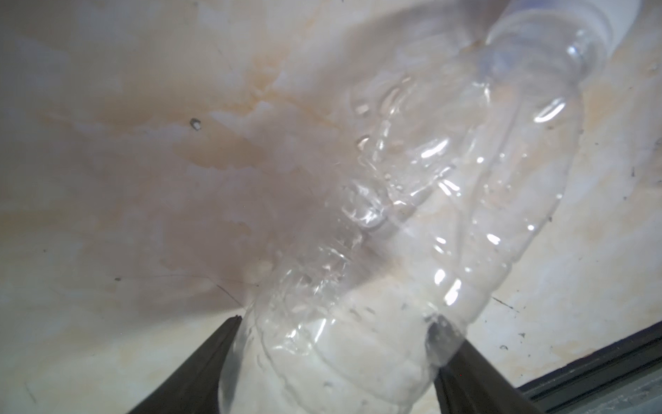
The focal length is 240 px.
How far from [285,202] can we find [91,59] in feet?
0.229

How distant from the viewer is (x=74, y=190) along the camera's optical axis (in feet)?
0.262

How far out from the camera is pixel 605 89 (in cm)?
10.1

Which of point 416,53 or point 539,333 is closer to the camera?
point 416,53

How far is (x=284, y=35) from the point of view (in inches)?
2.89

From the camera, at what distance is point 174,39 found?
0.069 metres

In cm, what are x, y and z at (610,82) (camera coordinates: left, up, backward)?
(-12.4, 5.1, -10.0)

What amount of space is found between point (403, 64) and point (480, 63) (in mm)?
30

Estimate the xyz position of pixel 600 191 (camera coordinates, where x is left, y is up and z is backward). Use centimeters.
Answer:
(-14.5, 0.8, -12.4)

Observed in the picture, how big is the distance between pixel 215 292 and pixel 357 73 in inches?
3.98

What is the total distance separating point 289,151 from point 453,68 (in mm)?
68

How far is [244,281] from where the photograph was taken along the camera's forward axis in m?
0.105

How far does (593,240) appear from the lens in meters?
0.138

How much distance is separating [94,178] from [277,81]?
68mm

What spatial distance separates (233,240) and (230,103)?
0.161 feet

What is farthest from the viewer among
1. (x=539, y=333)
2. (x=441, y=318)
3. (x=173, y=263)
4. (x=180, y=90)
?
(x=539, y=333)

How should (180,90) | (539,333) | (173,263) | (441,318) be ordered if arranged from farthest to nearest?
(539,333), (441,318), (173,263), (180,90)

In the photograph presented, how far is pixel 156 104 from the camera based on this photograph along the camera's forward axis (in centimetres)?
7.5

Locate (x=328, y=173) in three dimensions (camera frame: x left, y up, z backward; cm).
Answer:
(0.1, 1.3, -9.3)

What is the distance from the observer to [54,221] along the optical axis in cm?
8.3

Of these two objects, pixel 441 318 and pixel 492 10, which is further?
pixel 441 318

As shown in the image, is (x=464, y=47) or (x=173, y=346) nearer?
(x=464, y=47)

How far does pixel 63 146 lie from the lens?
7.5 cm
